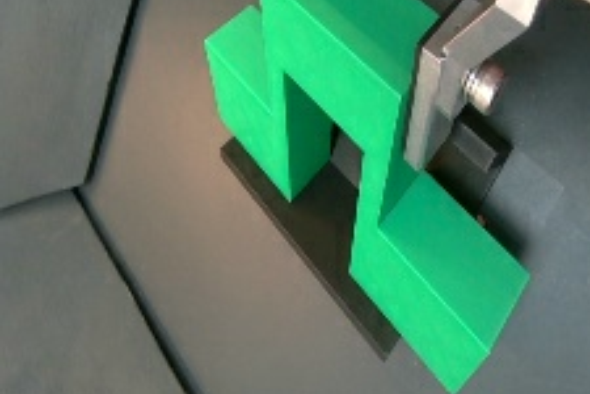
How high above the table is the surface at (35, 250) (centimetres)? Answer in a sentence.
It's 3.7 cm up.
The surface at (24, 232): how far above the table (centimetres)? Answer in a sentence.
It's 3.7 cm up.
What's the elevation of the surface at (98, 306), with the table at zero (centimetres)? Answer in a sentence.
It's 2.2 cm up.
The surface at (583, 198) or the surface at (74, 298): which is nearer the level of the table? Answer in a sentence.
It's the surface at (583, 198).
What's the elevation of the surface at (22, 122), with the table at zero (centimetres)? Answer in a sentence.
It's 4.5 cm up.
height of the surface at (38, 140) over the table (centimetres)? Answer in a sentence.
Its height is 3.6 cm.
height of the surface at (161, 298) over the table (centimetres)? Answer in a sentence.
It's 0.0 cm up.
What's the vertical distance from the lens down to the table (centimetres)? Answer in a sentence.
The camera is at 20.0 cm.
